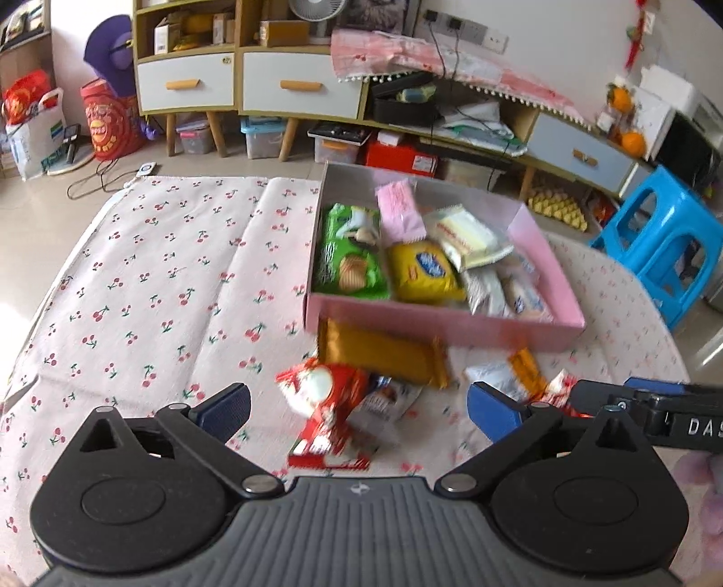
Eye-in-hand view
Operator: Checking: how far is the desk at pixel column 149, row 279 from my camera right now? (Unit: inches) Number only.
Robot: 10.7
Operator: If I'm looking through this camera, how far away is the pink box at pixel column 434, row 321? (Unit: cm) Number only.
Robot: 24.5
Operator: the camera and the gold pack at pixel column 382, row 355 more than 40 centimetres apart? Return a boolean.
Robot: False
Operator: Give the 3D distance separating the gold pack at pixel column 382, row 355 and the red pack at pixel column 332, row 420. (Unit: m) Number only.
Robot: 0.069
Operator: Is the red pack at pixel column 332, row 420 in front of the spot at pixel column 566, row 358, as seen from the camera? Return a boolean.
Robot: True
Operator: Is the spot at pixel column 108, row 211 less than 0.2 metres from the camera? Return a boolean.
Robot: False
